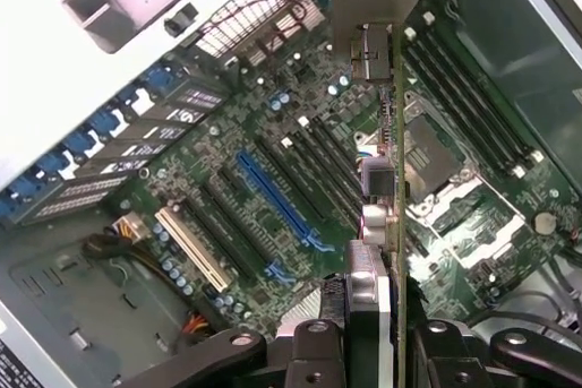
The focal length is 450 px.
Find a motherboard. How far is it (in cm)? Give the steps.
Pixel: (250, 205)
Edge pixels: (188, 300), (496, 90)
Size in pixels = √((496 − 188)² + (300 − 90)²) = 373 px
Physical size ≈ 32.1 cm
Depth = focal length × physical size / size in pixels = 450 × 32.1 / 373 = 38.7 cm
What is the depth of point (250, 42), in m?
0.358
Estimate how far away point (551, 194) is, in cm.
38.8
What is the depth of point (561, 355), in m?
0.094
